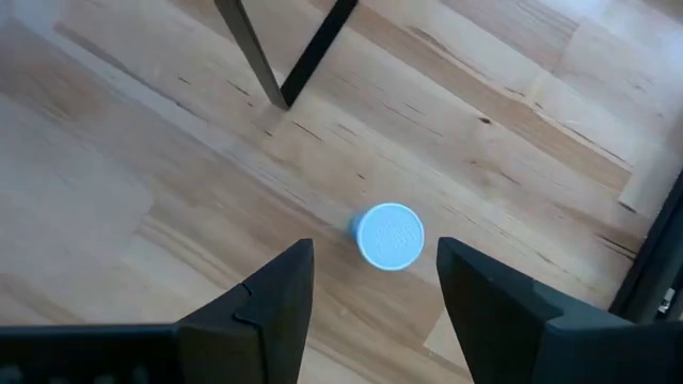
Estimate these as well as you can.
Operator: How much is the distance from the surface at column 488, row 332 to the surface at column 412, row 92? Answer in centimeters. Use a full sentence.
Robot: Measured in 3D, the distance from the surface at column 488, row 332 to the surface at column 412, row 92 is 15.4 cm.
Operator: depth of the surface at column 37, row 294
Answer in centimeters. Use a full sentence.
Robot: In this image, the depth of the surface at column 37, row 294 is roughly 17.9 cm.
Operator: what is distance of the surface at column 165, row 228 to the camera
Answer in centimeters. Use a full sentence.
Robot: Along the camera's viewing axis, the surface at column 165, row 228 is 18.6 cm out.
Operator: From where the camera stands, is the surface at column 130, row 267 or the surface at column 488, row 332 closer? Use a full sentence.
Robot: Weighing the surface at column 130, row 267 against the surface at column 488, row 332 for camera distance, the nearer is the surface at column 488, row 332.
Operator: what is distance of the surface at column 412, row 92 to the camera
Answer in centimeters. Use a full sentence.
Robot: Relative to the camera, the surface at column 412, row 92 sits at a depth of 20.1 cm.
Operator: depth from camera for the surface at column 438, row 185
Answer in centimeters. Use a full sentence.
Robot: The estimated depth of the surface at column 438, row 185 from the camera is 20.0 cm.
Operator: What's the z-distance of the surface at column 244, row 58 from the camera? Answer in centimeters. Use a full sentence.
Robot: Looking through the camera, the surface at column 244, row 58 is about 19.4 cm away.
